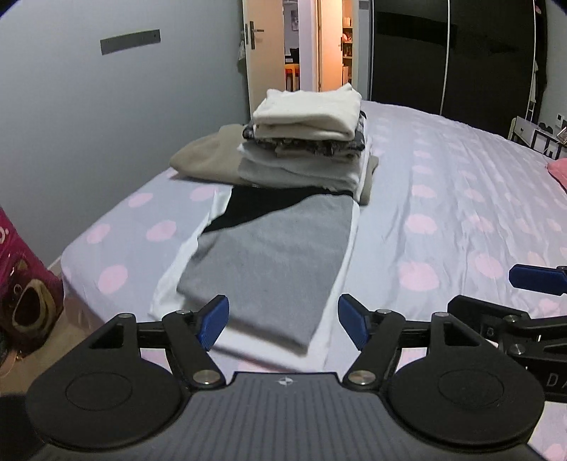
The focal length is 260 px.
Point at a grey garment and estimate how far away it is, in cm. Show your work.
Pixel: (276, 265)
Opposite edges: (212, 231), (335, 279)
Size in pixels = sqrt((335 - 212)^2 + (279 - 231)^2) = 132 px
Physical size ≈ 19.0 cm
Depth = focal length * physical size / size in pixels = 260 * 19.0 / 132 = 37.4 cm
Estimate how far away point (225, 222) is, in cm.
40.4
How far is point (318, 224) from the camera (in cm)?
41.4
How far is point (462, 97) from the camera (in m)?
1.933
